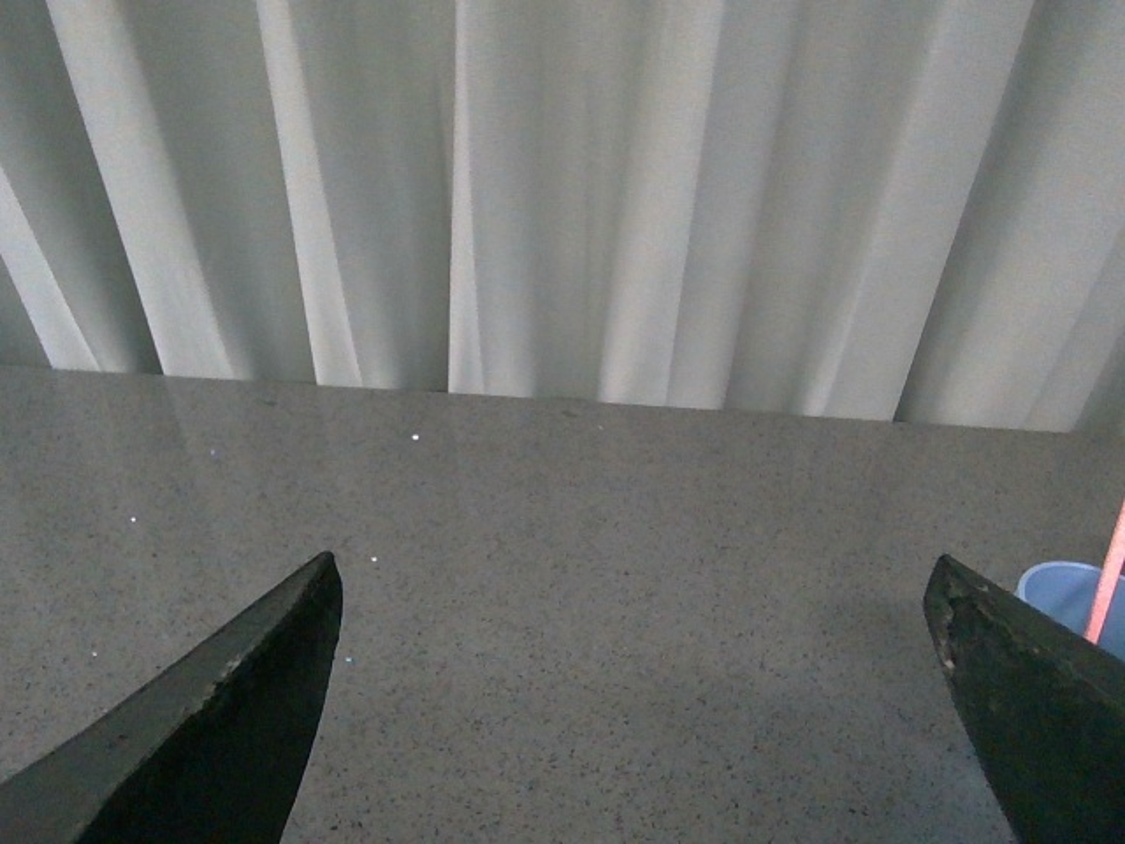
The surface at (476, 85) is 28.1cm above the table.
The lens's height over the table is 33.1cm.
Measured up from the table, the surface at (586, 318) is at 8.2cm.
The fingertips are 26.0cm off the table.
